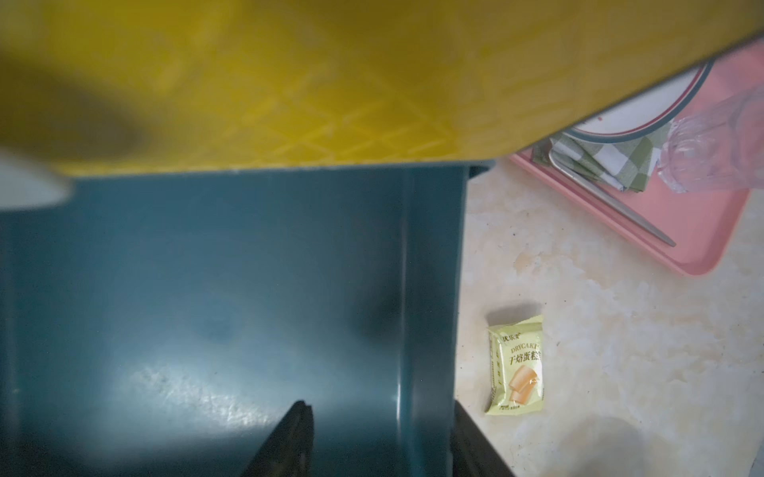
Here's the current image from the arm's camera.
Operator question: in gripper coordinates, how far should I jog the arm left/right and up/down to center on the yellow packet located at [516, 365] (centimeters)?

Right: 11.3cm; down: 9.6cm

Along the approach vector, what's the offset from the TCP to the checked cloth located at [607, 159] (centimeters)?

16.7cm

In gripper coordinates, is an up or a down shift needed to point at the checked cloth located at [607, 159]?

Up

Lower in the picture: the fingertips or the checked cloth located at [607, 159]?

The fingertips

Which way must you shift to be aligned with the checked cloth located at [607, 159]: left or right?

Right

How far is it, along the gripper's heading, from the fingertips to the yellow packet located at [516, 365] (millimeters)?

101mm

